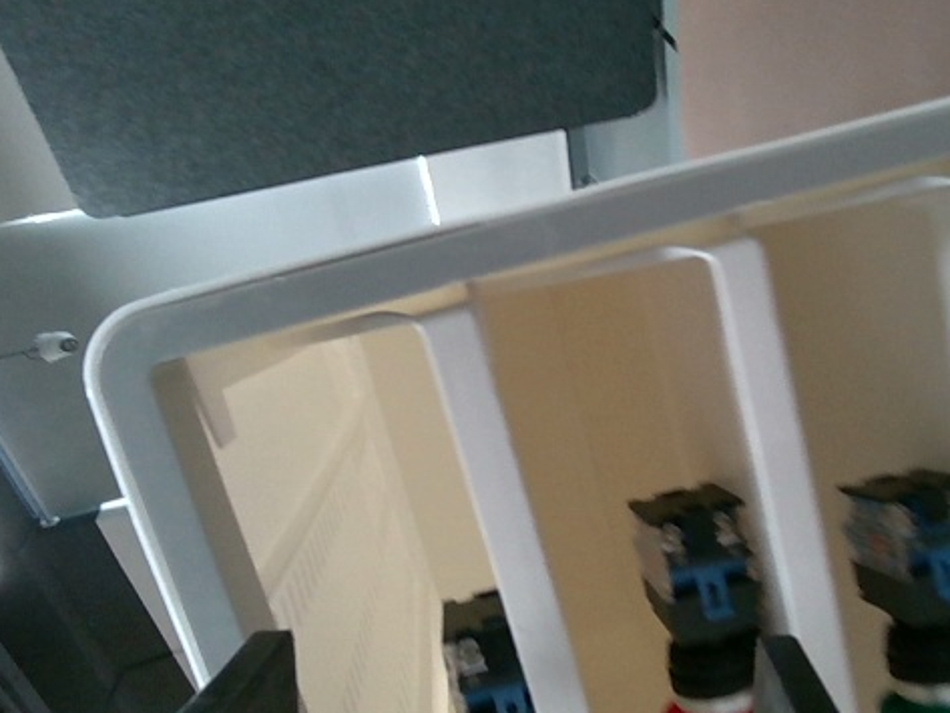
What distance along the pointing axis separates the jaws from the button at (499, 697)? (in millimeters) 45 mm in the pointing direction.
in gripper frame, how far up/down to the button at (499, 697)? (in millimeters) Move the gripper 28 mm down.
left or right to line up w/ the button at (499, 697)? Left, judging by the image.
